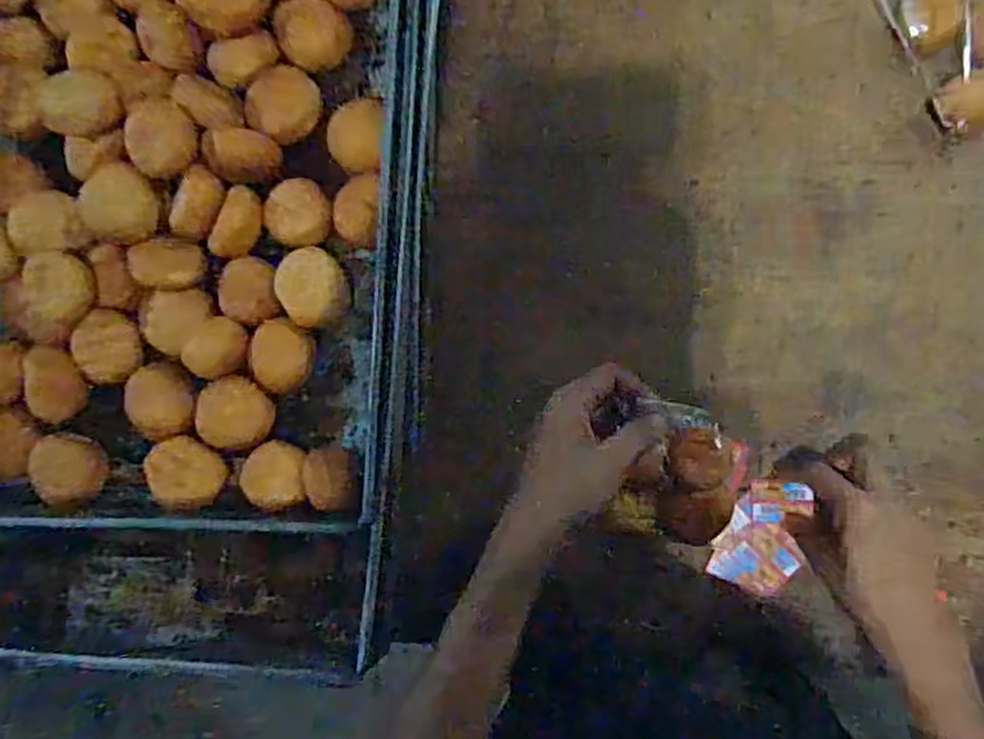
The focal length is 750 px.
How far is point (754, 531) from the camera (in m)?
0.610
